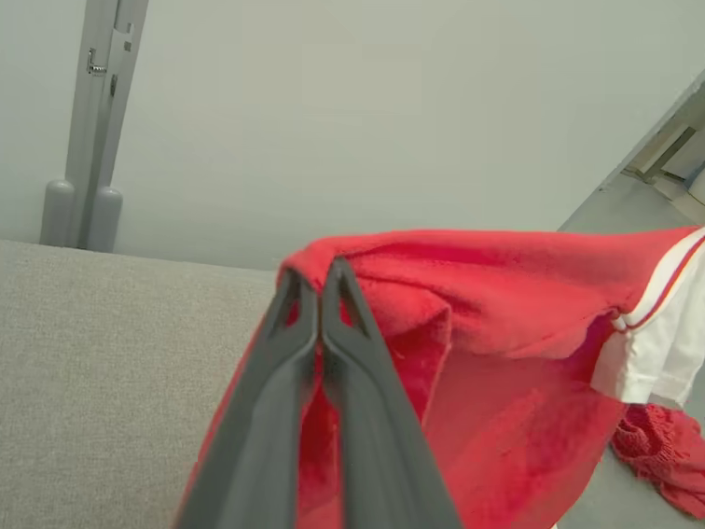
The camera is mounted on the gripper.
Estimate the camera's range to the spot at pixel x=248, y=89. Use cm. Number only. 61.5
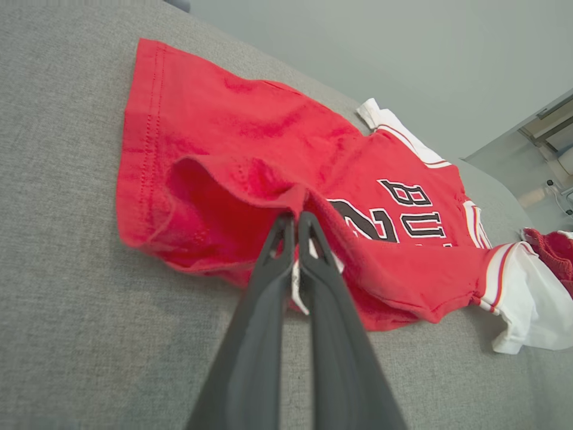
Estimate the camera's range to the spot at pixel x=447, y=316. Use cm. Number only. 24.6
